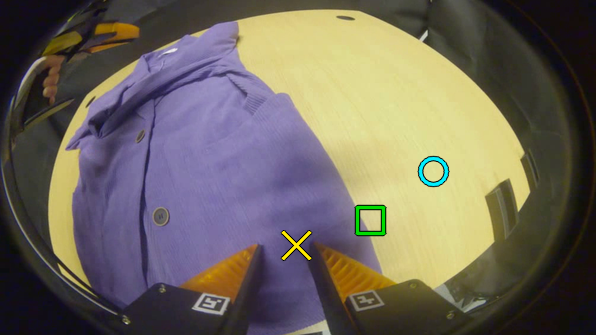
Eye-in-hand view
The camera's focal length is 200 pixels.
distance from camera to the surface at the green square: 0.13m.
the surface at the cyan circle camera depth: 0.15m.
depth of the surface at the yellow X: 0.12m.
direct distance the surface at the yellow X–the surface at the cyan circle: 0.14m.
